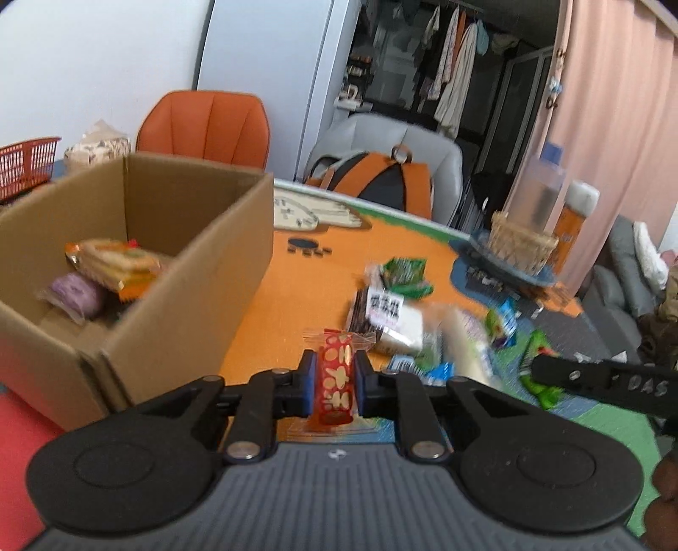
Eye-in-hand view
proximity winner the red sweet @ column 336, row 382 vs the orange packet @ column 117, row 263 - the red sweet
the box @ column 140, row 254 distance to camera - 185 mm
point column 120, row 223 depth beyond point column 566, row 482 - 212 mm
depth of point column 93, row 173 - 192 mm
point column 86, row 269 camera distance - 180 mm
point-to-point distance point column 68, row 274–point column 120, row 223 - 82 mm
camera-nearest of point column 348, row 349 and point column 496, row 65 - point column 348, row 349
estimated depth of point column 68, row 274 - 188 mm
